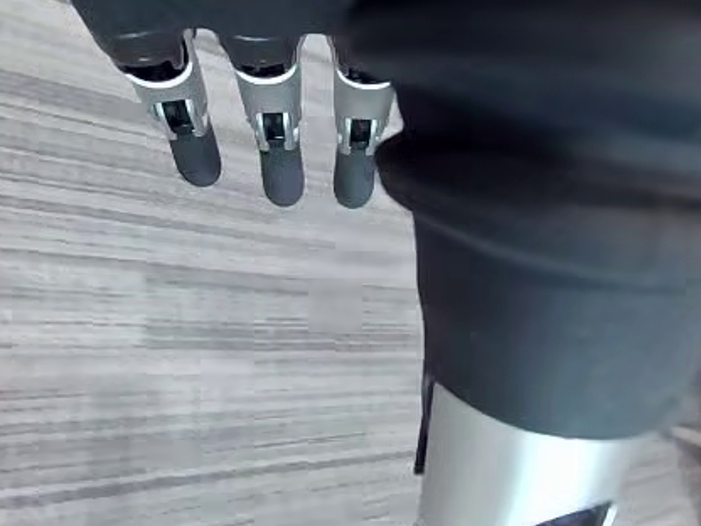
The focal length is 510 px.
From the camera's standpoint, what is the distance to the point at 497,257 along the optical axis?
5.9 centimetres

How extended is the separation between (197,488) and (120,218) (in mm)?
292

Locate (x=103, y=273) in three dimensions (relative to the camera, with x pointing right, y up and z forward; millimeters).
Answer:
(-249, -11, 530)

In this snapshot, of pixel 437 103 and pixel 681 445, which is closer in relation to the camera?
pixel 437 103

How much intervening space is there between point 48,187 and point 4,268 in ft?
0.287

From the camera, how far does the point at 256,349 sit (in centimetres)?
59.3

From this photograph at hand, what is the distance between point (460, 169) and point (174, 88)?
10.0 cm

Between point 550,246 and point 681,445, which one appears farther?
point 681,445

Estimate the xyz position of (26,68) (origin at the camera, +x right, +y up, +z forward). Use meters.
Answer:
(-0.321, 0.193, 0.527)

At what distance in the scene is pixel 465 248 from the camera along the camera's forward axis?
0.204 feet

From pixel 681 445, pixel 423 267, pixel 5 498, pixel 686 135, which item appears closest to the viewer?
pixel 686 135

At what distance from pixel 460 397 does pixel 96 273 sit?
0.529 metres

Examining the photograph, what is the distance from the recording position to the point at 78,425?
49.6 centimetres

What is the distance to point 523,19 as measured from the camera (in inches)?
1.98

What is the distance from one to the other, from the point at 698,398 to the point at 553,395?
4.081 feet

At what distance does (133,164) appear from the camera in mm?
563

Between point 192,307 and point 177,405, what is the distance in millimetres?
103

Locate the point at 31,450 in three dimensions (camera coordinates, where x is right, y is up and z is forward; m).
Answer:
(-0.288, -0.170, 0.476)

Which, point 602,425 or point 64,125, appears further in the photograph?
point 64,125

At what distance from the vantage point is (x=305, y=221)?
0.654 m

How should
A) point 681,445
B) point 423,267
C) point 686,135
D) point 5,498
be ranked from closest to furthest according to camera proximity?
point 686,135 → point 423,267 → point 5,498 → point 681,445

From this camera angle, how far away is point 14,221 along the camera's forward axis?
19.69 inches

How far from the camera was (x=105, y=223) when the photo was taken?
53.9 cm
